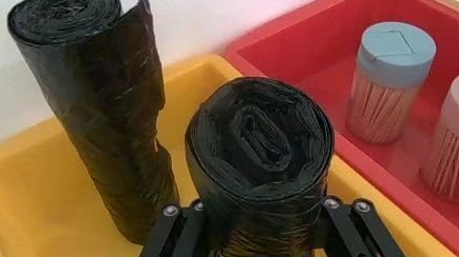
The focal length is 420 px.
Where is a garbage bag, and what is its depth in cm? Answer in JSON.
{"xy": [259, 137], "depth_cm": 13.2}
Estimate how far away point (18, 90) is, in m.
0.230
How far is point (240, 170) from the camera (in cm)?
12.2
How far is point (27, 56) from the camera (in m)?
0.161
